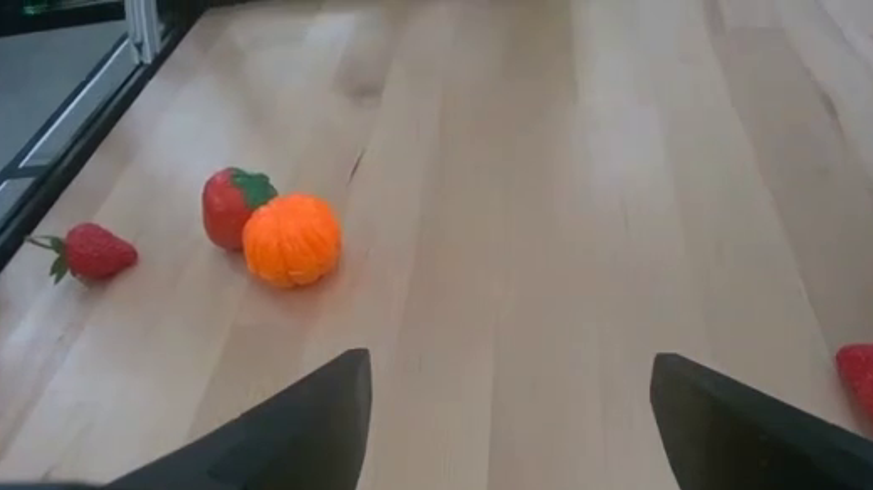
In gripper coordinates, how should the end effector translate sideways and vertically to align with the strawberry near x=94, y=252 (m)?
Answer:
0.228 m left / 0.031 m down
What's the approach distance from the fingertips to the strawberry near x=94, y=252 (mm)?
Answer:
214 mm
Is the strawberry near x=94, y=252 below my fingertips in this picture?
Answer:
no
